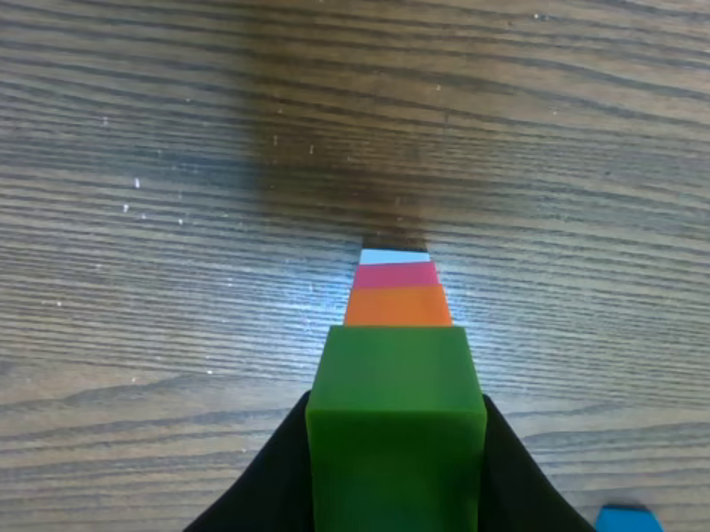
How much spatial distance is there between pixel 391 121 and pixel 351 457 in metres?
0.12

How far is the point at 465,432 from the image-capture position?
0.236 ft

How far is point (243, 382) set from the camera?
0.681ft

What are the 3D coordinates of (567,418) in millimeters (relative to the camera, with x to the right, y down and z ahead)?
(93, 67, 202)

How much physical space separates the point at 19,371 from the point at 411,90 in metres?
0.20

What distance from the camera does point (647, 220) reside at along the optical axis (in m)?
0.17

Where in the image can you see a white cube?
[395,254]

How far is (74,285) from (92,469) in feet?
0.30

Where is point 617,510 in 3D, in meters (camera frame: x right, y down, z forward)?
(0.124, 0.116, 0.215)

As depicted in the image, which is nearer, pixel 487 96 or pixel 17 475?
pixel 487 96

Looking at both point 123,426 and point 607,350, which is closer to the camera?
point 607,350

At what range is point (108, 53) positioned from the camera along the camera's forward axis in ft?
0.56

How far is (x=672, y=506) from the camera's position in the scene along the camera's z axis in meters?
0.21

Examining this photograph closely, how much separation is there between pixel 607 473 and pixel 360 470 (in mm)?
191

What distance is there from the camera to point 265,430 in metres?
0.21

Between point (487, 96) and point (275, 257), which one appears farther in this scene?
point (275, 257)

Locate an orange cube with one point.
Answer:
(395,308)

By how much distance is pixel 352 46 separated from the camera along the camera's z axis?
163 millimetres

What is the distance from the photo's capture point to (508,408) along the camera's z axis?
202 millimetres

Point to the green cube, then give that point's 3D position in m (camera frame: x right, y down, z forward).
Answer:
(395, 429), at (0.006, 0.025, 0.073)
